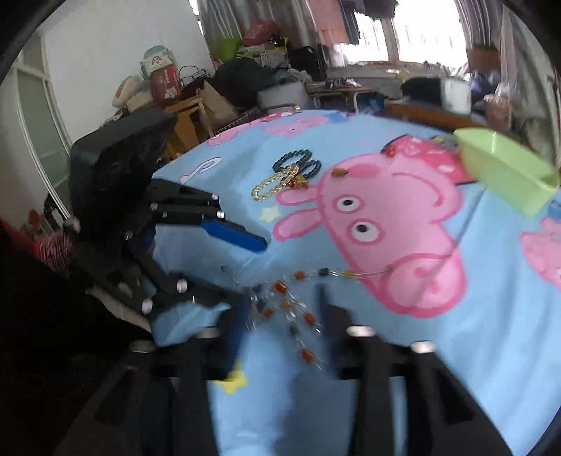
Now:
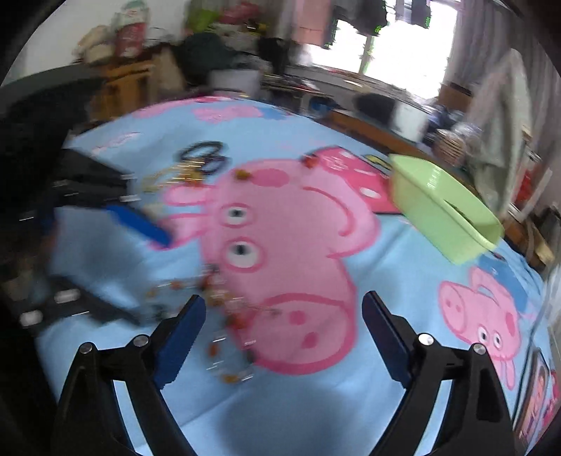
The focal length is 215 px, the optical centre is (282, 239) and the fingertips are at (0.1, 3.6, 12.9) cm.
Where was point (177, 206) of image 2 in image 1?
[292, 206]
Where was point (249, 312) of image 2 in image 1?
[382, 274]
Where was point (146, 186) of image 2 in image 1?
[257, 195]
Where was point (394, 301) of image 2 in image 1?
[489, 250]
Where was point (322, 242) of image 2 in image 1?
[422, 213]
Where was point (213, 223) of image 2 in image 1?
[330, 212]
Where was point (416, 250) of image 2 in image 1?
[495, 209]
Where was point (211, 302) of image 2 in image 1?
[350, 271]
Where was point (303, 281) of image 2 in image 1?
[417, 244]
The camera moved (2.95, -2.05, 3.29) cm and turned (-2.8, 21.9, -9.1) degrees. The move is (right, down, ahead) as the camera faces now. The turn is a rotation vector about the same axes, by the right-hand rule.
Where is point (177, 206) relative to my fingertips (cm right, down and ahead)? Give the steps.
In image 1: (292, 206)
Lens distortion: too large to triangulate
Depth by eye ≈ 17.9 cm
Right of the camera ≈ -9.7 cm
Down from the camera ≈ -3.0 cm
From the fingertips = (right, down, depth) − fingertips = (-9.7, -3.0, 17.9) − (0.1, 3.6, 12.9) = (-9.8, -6.6, 5.0) cm
Would the fingertips close on that exact spot? no
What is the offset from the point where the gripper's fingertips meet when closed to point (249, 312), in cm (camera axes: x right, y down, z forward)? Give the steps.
In image 1: (382, 274)
Lens distortion: small
Corrected for the turn = (382, 274) rotated by (2.8, -21.9, 9.1) degrees = (288, 268)
Parallax in y = 268 − 312 = -44 px
Pixels from centre = 268 − 239 = 29 px
Depth = (focal length × move down − pixels from centre × move ahead) ÷ parallax = (215 × (-2.05) − 29 × 3.29) ÷ (-44) = (-440.75 − 95.41) ÷ (-44) = -536.16 ÷ (-44) = 12.2 cm
Right of the camera ≈ -2.0 cm
Down from the camera ≈ 4.4 cm
From the fingertips = (right, down, depth) − fingertips = (-2.0, 4.4, 12.2) − (0.1, 3.6, 12.9) = (-2.1, 0.8, -0.7) cm
Would the fingertips close on that exact spot? maybe
